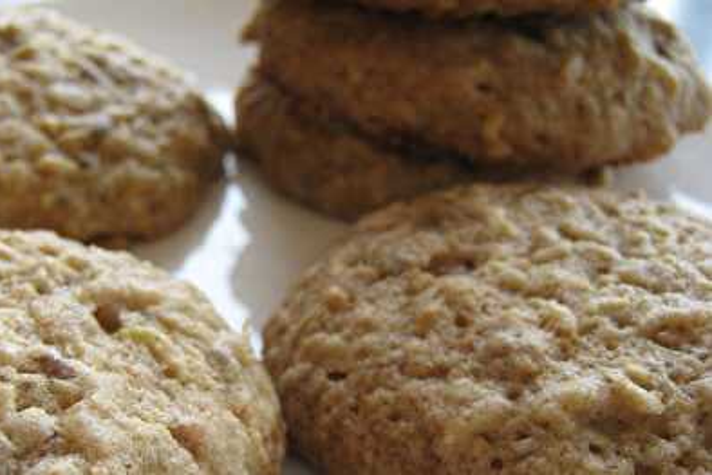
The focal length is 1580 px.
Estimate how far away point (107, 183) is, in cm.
27.2
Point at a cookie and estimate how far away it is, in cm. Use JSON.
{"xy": [344, 158], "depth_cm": 28.2}
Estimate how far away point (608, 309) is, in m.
0.233
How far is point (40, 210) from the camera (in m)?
0.266
